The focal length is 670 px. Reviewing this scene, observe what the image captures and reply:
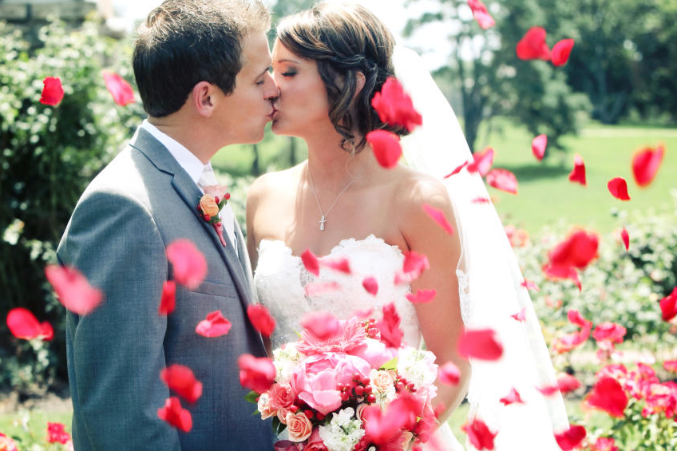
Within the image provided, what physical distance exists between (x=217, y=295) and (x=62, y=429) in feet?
6.31

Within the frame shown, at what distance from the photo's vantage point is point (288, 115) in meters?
2.77

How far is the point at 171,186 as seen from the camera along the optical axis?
6.85 ft

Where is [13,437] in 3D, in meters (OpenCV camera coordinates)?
(-1.71, 1.12, 3.51)

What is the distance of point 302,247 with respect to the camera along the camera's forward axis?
286 cm

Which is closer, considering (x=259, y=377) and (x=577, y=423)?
(x=259, y=377)

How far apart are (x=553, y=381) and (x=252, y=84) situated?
1.70 m

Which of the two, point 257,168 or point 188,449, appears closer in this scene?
point 188,449

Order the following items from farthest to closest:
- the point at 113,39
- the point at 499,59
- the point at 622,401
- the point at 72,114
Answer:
the point at 499,59 → the point at 113,39 → the point at 72,114 → the point at 622,401

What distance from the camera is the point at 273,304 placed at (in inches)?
108

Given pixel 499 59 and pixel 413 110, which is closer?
pixel 413 110

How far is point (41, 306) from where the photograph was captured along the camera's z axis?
21.3 feet

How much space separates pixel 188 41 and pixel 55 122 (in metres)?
4.42

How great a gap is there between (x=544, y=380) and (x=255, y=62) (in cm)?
175

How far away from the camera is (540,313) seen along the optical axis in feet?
20.1

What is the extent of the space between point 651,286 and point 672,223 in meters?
0.91

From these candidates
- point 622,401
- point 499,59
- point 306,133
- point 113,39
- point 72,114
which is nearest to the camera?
point 622,401

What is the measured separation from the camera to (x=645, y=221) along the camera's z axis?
736cm

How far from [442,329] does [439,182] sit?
591 mm

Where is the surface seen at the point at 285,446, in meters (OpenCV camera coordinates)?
(-0.16, 0.67, 2.03)

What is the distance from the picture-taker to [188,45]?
2.09 m

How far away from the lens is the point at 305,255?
246 cm

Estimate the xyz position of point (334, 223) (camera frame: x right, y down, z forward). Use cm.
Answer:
(-2, -1, 288)
